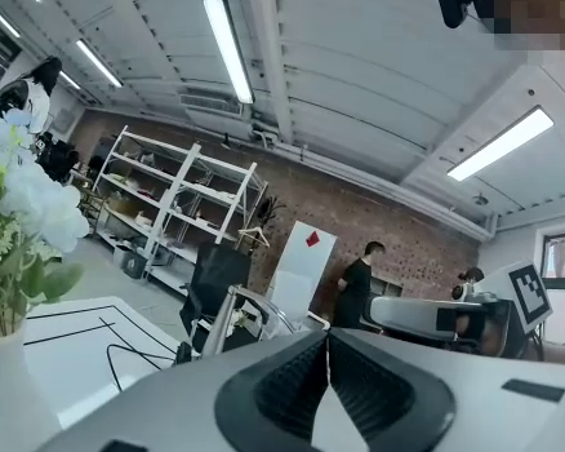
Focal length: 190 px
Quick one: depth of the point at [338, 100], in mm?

It's about 1944mm away.

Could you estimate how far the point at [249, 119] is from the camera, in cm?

Depth: 276.1cm.

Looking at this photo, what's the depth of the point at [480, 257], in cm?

Its depth is about 225.1cm.

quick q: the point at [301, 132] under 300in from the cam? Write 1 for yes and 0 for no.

1

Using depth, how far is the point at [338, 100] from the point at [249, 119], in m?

About 1.395m apart.

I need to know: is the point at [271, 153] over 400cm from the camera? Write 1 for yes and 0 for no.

0

